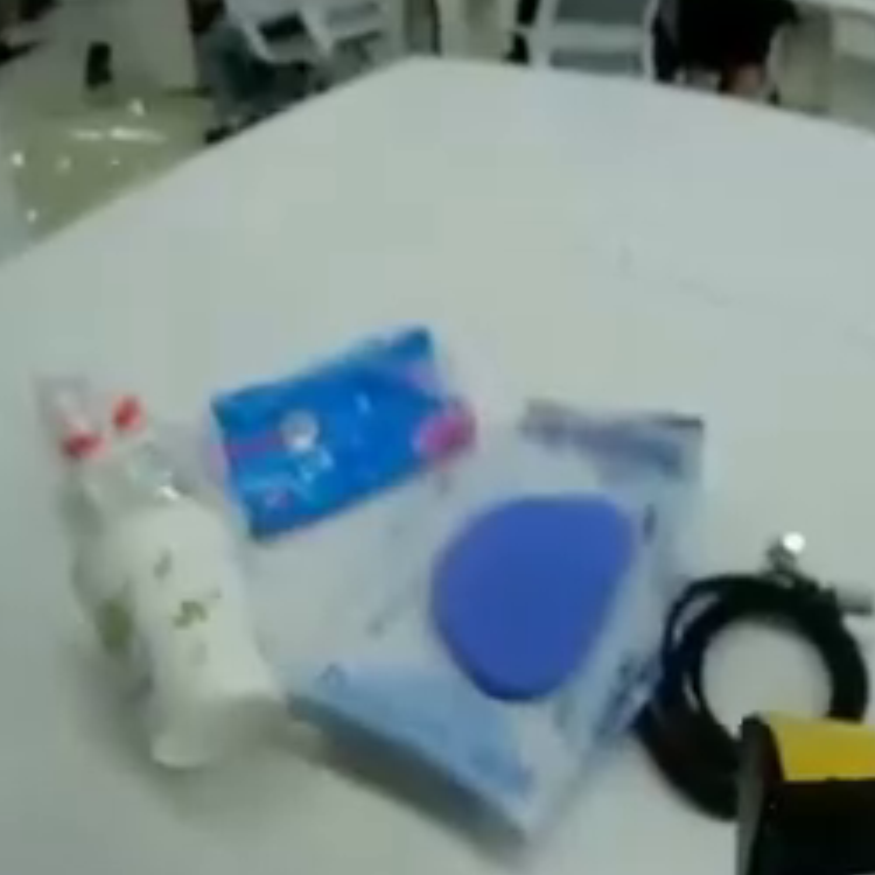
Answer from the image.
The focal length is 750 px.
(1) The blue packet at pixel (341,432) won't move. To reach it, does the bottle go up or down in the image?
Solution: Up.
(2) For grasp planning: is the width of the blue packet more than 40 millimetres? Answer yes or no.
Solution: Yes.
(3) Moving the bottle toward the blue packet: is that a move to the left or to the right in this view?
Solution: Right.
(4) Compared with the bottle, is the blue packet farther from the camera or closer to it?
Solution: Farther.
